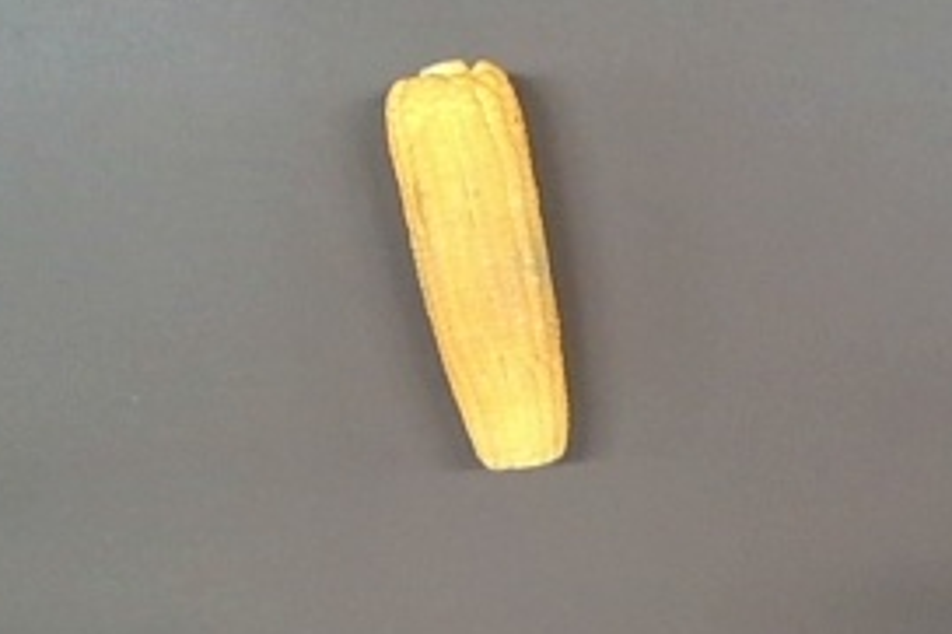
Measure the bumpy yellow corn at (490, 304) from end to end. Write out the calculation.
True size ≈ 15.5 cm
Edge pixels: (442, 63), (523, 468)
Size in pixels = √((523 − 442)² + (468 − 63)²) = 413 px
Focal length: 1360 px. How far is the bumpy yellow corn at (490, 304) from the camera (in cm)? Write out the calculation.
Depth = focal length × true size / size in pixels = 1360 × 15.5 / 413 = 51.0 cm
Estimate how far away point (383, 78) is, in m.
0.524
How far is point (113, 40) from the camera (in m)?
0.519
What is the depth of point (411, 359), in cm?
55.3
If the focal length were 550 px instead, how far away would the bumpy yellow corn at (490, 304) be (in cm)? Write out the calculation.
Depth = focal length × true size / size in pixels = 550 × 15.5 / 413 = 20.6 cm
